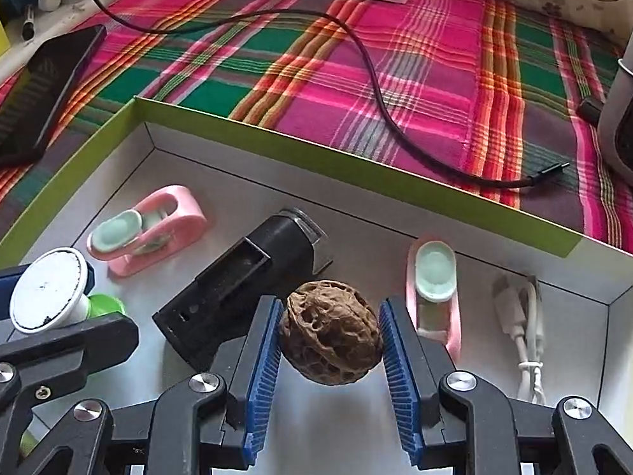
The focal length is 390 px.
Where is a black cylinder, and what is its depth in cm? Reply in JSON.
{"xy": [240, 284], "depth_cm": 12.5}
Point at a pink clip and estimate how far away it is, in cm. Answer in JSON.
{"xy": [148, 228], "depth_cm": 14.0}
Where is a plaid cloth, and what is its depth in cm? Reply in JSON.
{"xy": [426, 55], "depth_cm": 24.7}
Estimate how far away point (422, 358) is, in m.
0.087
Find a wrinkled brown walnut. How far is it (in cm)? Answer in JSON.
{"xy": [330, 331], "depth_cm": 10.3}
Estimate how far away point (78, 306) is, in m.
0.098
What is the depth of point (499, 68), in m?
0.247
